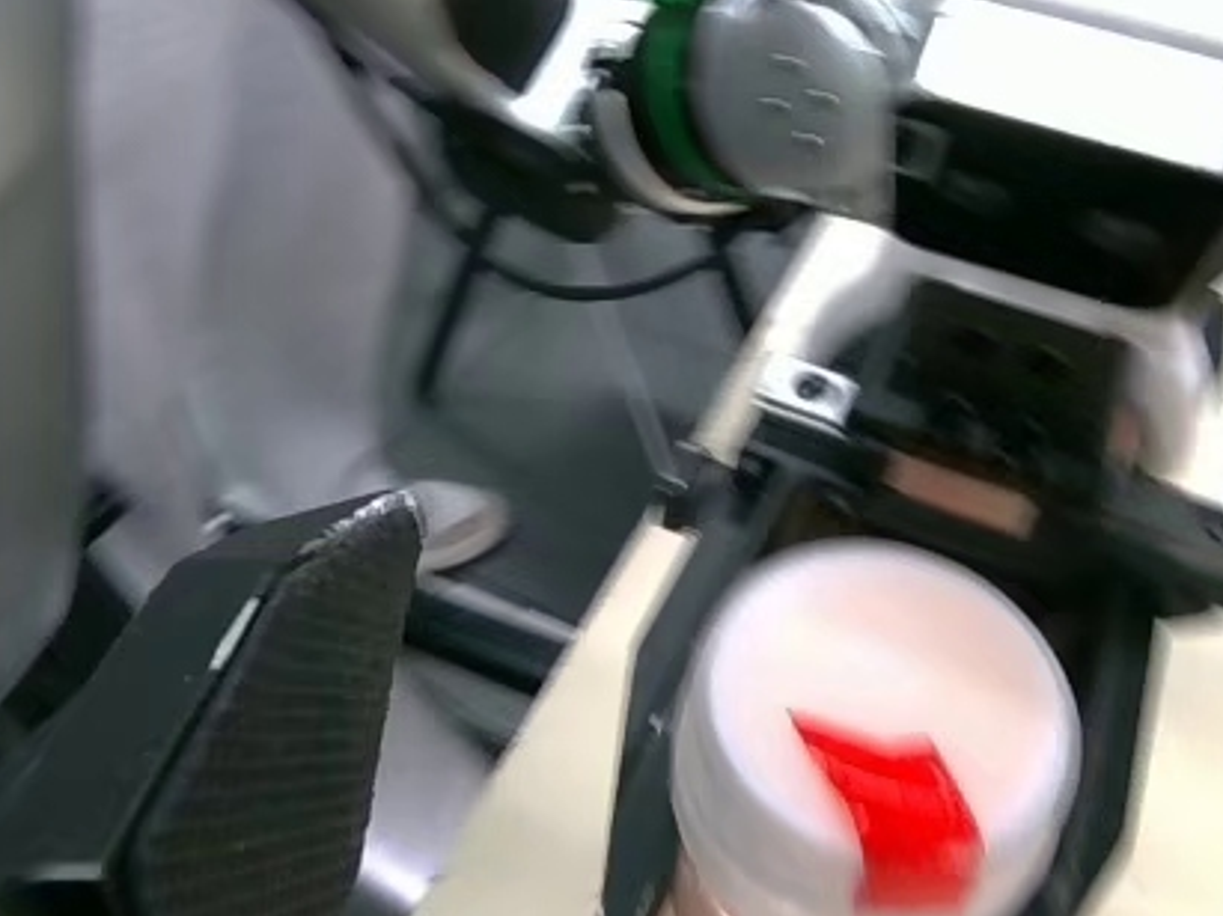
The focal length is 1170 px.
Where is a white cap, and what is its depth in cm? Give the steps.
Pixel: (876, 640)
Endpoints: (682, 706), (1068, 809)
Apparent size = sqrt((1068 - 682)^2 + (809 - 706)^2) = 400 px
True size ≈ 3.7 cm
Depth = focal length * true size / apparent size = 1170 * 3.7 / 400 = 10.8 cm
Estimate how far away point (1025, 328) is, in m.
0.16
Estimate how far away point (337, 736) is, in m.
0.08
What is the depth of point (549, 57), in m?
0.34
